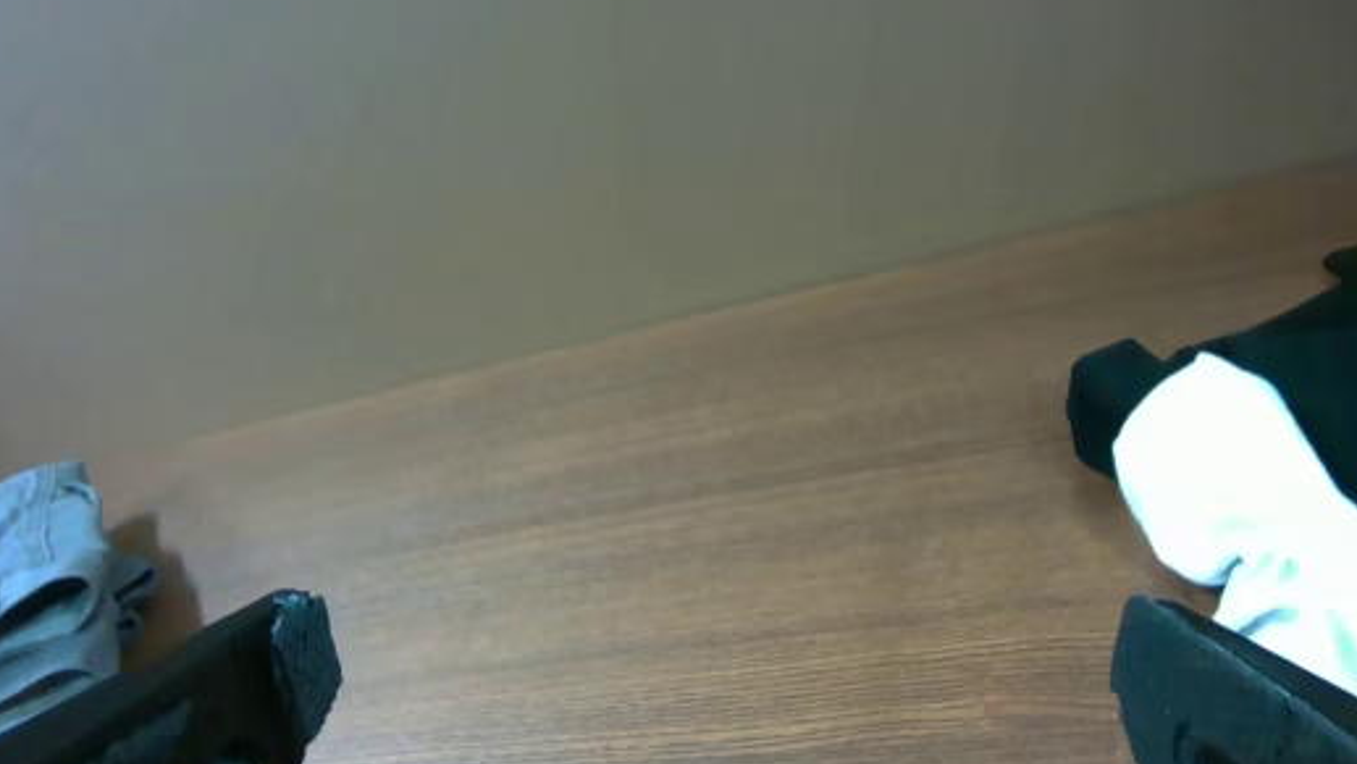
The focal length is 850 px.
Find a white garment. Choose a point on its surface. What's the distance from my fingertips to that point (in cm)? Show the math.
Where the fingertips would meet: at (722, 635), depth ~ 9.5 cm
White garment: at (1253, 526), depth ~ 28.3 cm
Forward = object depth - fingertip depth = 28.3 - 9.5 = 18.8 cm
Right of the fingertips ~ 17.7 cm
Down from the fingertips ~ 3.4 cm
Straight-line distance = sqrt(forward**2 + right**2 + down**2) = sqrt(18.8**2 + 17.7**2 + 3.4**2) = 26.0 cm
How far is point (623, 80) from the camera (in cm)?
57.0
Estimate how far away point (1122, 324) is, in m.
0.465
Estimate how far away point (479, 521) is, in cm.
49.2
